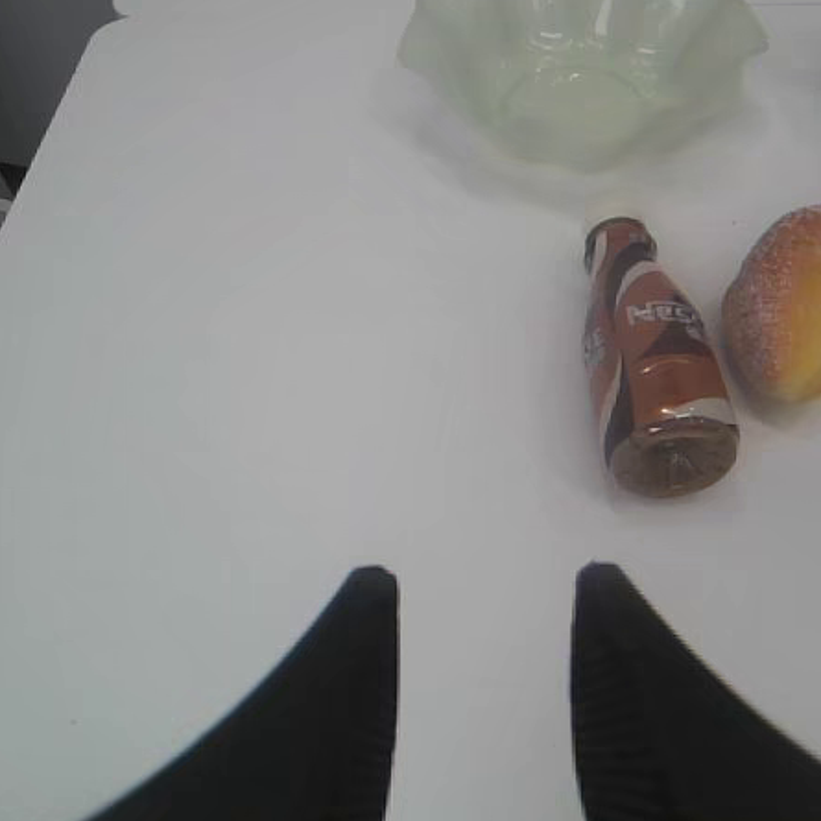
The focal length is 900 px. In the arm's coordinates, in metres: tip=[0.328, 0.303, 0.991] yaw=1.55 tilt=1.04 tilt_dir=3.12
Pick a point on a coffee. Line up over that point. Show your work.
Coffee: pixel (654, 360)
Spot straight below the gripper: below the image
Gap right in the image ≈ 0.077 m
Gap up in the image ≈ 0.207 m
Image right, in the arm's axes = (cos(yaw), sin(yaw)) = (cos(1.55), sin(1.55)) = (0.021, 1.000)
Image up, in the arm's axes = (-sin(yaw), cos(yaw)) = (-1.000, 0.021)
Move = gap right * image right + gap up * image up = 0.077 * (0.021, 1.000) + 0.207 * (-1.000, 0.021) = (-0.205, 0.081) m
New position = tip + move = (0.328, 0.303) + (-0.205, 0.081) = (0.123, 0.384) m
Length of the move = sqrt((-0.205)^2 + 0.081^2) = 0.220 m
Lined up before moving (within 0.02 m)? 0.220 >= 0.02, so no
